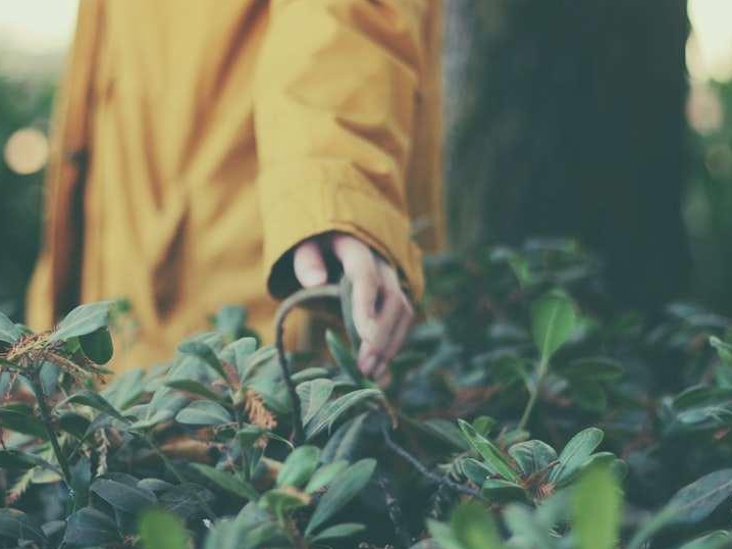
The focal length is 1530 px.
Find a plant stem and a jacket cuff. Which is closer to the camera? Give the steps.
Plant stem: pixel (283, 353), depth ~ 109.3 cm
Jacket cuff: pixel (328, 214), depth ~ 131.2 cm
Compare the depths: 109.3 < 131.2
Closer: plant stem
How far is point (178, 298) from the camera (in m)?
1.809
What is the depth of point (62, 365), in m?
1.058
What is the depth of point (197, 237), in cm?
177.2
